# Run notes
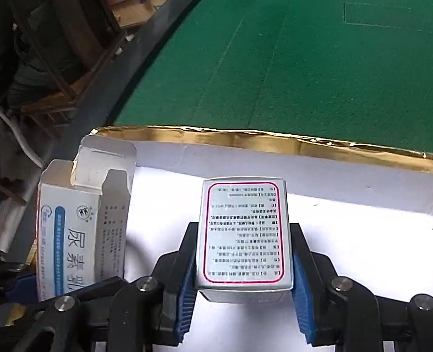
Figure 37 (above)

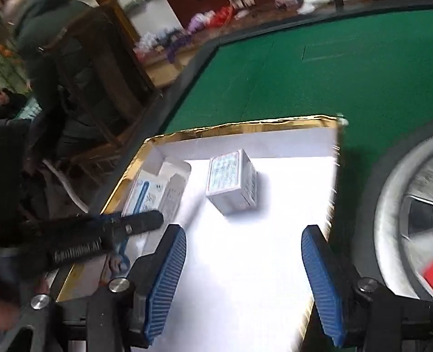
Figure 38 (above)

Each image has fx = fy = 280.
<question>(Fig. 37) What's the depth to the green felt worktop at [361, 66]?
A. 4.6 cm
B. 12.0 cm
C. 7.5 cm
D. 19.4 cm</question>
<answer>D</answer>
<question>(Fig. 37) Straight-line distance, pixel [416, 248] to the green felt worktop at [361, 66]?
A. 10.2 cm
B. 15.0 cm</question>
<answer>B</answer>
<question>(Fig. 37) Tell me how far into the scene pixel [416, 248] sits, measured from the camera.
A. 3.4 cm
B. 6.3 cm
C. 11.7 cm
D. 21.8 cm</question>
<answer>C</answer>
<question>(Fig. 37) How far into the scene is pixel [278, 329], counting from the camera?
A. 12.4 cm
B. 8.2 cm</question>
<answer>A</answer>
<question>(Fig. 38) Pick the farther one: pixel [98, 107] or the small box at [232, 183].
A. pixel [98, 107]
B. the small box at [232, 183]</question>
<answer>A</answer>
